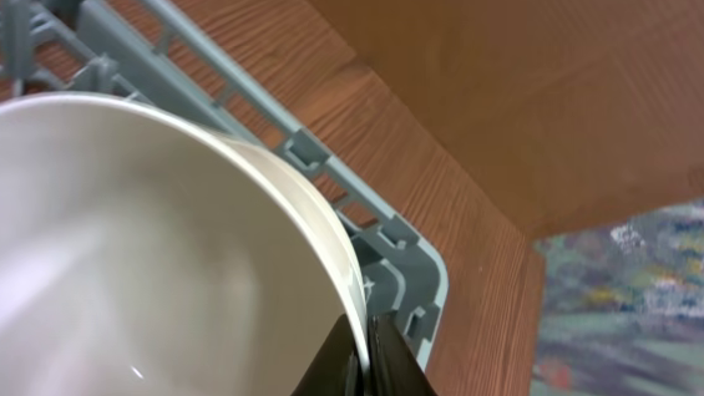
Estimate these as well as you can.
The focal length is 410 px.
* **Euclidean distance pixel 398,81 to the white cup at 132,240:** 430 millimeters
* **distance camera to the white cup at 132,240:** 134 millimeters
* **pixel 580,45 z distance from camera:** 395 millimeters
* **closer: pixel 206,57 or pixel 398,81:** pixel 206,57
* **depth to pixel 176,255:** 138 millimeters
